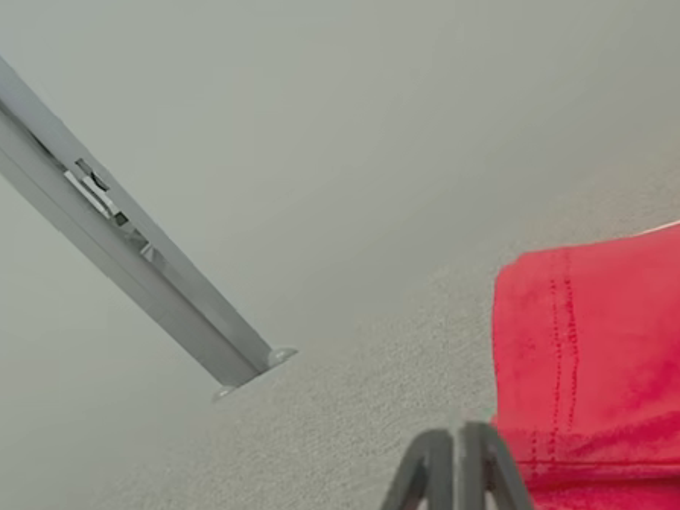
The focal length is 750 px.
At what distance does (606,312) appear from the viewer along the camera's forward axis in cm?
21.2

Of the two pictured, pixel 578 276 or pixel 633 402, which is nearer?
pixel 633 402

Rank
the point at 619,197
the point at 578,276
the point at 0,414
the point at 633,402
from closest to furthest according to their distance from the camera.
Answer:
the point at 633,402, the point at 578,276, the point at 619,197, the point at 0,414

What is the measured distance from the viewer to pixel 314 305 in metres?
0.801

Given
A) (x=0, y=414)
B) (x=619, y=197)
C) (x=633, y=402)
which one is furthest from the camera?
(x=0, y=414)

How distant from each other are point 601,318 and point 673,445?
0.057 metres

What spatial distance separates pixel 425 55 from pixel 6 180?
403 millimetres

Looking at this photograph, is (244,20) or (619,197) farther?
(244,20)

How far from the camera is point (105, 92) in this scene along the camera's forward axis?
0.731 meters

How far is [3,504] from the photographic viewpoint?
91.3 cm

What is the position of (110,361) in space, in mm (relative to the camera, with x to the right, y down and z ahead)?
(-241, 115, 830)

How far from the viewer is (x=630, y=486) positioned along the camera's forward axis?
0.165m

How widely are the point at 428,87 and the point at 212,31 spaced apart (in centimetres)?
19.1

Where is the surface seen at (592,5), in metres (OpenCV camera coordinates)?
(0.221, -0.216, 0.665)

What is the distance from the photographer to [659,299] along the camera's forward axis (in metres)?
0.201

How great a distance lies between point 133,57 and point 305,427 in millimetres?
432

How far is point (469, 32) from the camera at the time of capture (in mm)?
683

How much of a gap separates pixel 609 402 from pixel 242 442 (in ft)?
0.985

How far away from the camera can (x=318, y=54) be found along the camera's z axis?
2.303ft

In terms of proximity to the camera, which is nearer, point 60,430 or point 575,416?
point 575,416

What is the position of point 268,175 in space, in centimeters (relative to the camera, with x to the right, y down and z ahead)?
(-6.4, -7.3, 74.8)

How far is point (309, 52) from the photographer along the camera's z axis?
70.1cm

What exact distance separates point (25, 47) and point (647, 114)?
0.557 m
